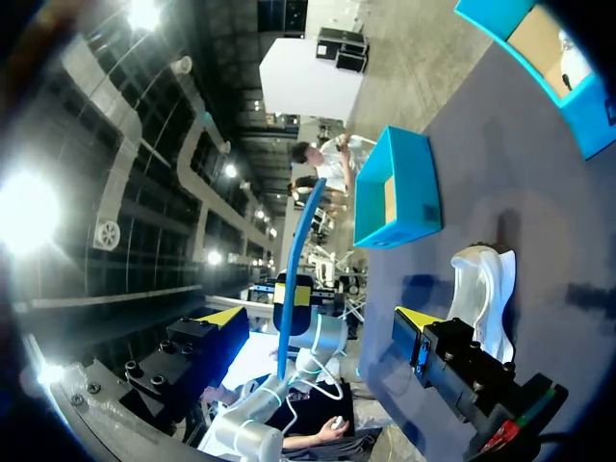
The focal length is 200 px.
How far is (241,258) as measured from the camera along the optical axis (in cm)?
762.0

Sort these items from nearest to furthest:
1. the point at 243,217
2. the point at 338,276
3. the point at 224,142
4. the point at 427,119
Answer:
the point at 427,119 → the point at 338,276 → the point at 224,142 → the point at 243,217

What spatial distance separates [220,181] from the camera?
660.2 centimetres

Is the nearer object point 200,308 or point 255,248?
point 200,308

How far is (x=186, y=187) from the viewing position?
4874 mm

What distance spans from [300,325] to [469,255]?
0.988 feet

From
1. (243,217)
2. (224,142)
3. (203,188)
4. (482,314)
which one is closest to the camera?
(482,314)

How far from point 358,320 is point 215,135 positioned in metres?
6.874

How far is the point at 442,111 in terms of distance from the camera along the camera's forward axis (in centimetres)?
42.4

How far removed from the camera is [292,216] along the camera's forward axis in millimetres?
7349

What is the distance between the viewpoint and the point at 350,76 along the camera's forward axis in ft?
13.738

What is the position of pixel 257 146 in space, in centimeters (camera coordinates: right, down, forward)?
(-248.5, -348.8, 704.5)

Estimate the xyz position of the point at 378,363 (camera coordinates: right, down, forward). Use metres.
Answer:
(0.237, 0.525, 0.700)

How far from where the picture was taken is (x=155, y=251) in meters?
3.974

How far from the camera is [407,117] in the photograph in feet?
6.778

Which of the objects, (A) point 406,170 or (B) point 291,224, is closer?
(A) point 406,170

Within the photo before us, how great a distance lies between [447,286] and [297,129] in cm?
749.1

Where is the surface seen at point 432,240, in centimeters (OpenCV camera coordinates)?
(30.3, 0.9, 49.6)

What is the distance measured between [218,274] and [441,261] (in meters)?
7.810

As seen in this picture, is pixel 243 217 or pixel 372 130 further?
pixel 243 217

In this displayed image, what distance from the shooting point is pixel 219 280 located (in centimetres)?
691.5

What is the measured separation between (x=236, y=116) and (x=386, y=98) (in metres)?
5.767

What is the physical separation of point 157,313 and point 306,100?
7.502 meters
